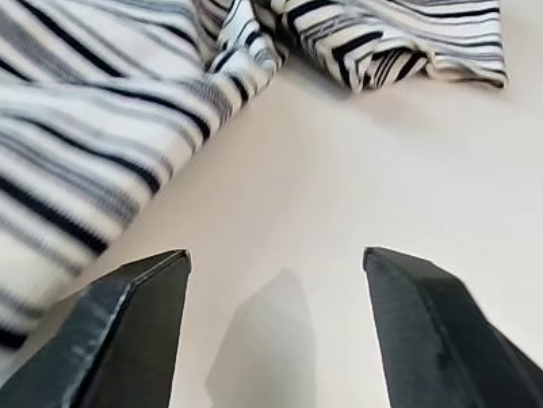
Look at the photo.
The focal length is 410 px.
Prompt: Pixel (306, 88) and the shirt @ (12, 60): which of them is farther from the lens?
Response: pixel (306, 88)

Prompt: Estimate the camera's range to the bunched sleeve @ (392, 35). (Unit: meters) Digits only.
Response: 0.184

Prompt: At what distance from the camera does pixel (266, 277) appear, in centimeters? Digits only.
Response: 12.6

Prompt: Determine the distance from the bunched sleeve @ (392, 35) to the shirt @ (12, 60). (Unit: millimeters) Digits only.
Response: 144

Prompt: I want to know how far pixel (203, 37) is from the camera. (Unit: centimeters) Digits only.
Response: 16.1

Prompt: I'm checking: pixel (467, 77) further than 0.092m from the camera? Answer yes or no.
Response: yes

